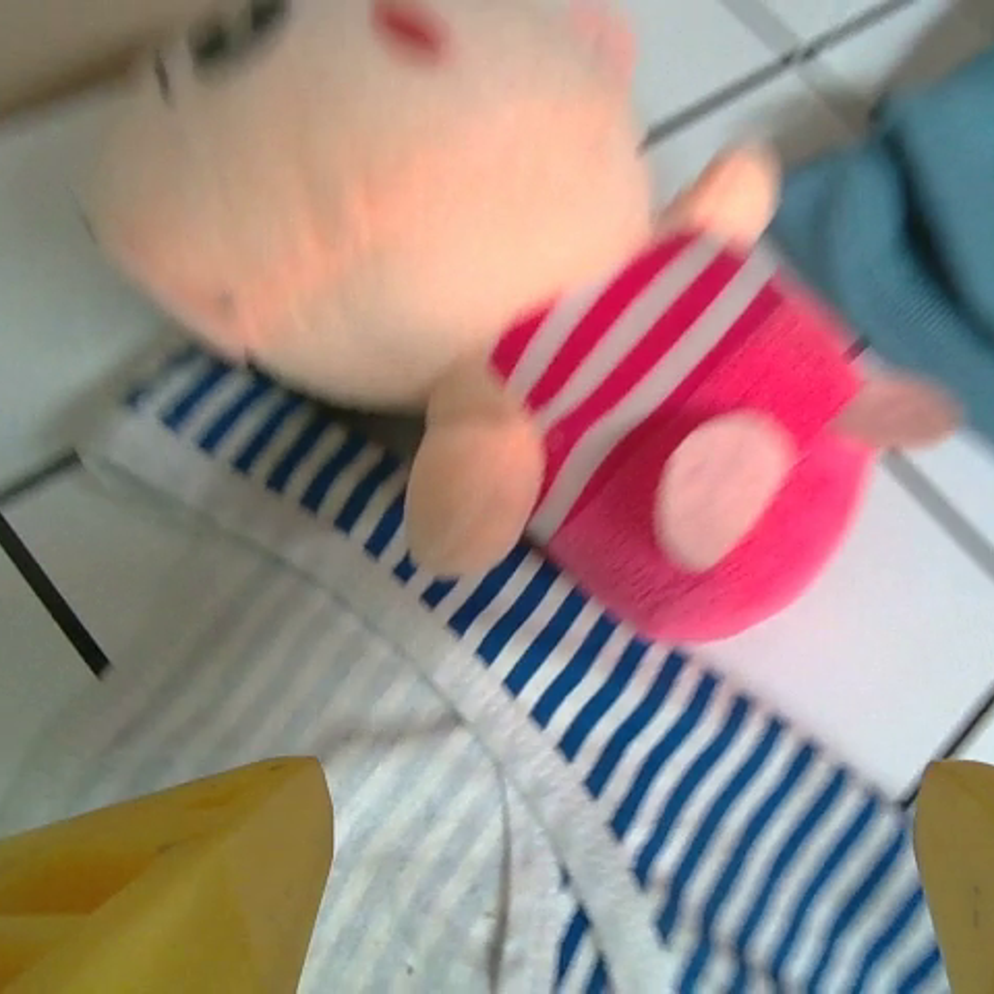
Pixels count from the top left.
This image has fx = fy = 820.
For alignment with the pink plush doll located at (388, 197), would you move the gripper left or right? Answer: left
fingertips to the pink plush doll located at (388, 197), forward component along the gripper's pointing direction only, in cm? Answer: 8.4 centimeters from the fingertips.
